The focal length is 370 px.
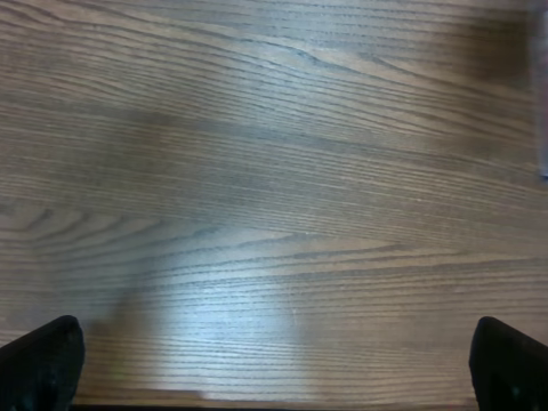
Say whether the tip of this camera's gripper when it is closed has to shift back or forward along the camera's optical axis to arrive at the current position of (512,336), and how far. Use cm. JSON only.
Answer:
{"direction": "back", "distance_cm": 1.8}

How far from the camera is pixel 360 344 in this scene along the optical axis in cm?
39.5

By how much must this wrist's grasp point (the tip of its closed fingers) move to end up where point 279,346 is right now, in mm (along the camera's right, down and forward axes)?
(7, 111, 286)

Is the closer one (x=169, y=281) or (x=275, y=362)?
(x=169, y=281)

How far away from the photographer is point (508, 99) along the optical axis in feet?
1.109

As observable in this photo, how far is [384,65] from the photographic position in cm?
31.4

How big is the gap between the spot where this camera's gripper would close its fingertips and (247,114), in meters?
0.243

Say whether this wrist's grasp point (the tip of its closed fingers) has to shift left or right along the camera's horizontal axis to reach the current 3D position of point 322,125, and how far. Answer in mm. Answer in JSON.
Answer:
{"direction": "right", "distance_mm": 44}

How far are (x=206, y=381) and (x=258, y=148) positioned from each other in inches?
9.72

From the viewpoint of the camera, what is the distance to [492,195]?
36.4 cm

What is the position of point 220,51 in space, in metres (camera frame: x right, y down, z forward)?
(-0.042, -0.122, 0.294)

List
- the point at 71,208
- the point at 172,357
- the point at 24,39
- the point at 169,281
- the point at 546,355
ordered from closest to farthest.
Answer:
the point at 546,355 → the point at 24,39 → the point at 71,208 → the point at 169,281 → the point at 172,357

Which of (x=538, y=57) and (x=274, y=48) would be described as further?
(x=538, y=57)

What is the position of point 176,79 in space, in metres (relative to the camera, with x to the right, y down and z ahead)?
(-0.078, -0.101, 0.296)

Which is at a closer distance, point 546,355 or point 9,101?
point 546,355

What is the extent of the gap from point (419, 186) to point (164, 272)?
25.1 cm

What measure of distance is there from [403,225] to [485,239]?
0.093 meters

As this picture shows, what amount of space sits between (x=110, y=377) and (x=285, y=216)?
23.9cm

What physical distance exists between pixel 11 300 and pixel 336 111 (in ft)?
1.099

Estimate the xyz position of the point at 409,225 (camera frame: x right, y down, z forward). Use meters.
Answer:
(0.132, 0.020, 0.361)

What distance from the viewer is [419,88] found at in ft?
1.063

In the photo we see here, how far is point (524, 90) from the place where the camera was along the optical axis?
0.337m

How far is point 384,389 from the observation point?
0.418 meters

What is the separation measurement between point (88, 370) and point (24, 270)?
0.386ft

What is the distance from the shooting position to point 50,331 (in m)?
0.085

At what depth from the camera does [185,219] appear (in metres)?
0.329

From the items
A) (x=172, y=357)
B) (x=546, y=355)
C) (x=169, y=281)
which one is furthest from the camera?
(x=172, y=357)
